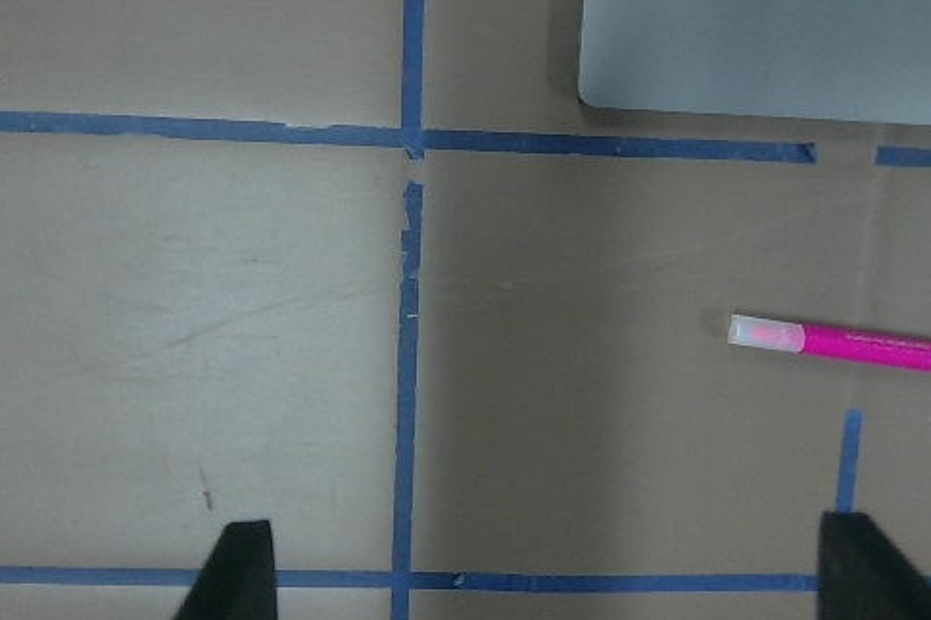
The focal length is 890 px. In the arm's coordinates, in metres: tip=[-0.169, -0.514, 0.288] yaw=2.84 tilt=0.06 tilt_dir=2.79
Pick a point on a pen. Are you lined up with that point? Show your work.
Pen: pixel (849, 344)
Where the gripper would land: (466, 262)
Offset right in the picture: about 0.198 m
Offset up in the picture: about -0.048 m
Picture right, in the arm's axes = (cos(yaw), sin(yaw)) = (cos(2.84), sin(2.84)) = (-0.955, 0.297)
Picture up, in the arm's axes = (-sin(yaw), cos(yaw)) = (-0.297, -0.955)
Move = offset right * picture right + offset up * picture up = 0.198 * (-0.955, 0.297) + (-0.048) * (-0.297, -0.955) = (-0.175, 0.105) m
Goal = tip + move = (-0.169, -0.514) + (-0.175, 0.105) = (-0.344, -0.409) m
Length of the move = sqrt((-0.175)^2 + 0.105^2) = 0.204 m
Lined up (within 0.02 m)? 0.204 >= 0.02, so no
